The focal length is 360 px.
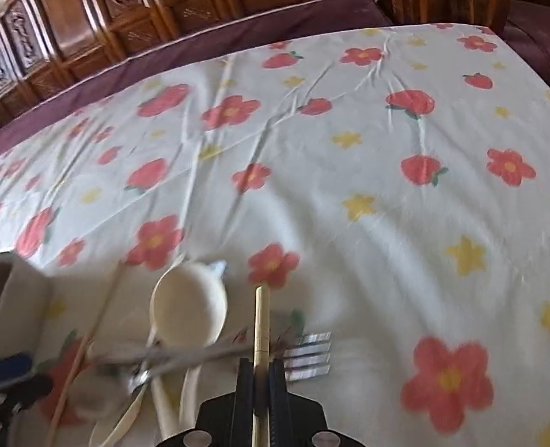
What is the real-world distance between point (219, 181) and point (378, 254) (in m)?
0.158

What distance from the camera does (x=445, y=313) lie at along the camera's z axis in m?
0.191

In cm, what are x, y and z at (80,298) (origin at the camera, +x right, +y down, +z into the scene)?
(-17.2, 6.1, 27.6)

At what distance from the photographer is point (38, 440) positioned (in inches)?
7.76

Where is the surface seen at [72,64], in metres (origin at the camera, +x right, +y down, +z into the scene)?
(-0.762, -0.657, 1.124)

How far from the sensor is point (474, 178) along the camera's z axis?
24.8 cm

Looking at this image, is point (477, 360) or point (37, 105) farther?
point (37, 105)

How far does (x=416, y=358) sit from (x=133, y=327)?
0.198 m

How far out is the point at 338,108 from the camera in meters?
0.342

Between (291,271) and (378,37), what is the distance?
1.257ft

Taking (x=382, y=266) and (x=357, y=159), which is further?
(x=357, y=159)

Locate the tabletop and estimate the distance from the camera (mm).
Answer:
[378, 194], 260 mm

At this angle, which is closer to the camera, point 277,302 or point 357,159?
point 277,302

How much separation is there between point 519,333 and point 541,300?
30mm

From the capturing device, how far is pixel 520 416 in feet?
0.457

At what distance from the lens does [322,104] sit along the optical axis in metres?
0.353

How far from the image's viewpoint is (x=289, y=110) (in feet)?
1.179

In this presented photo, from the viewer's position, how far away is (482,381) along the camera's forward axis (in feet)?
0.522
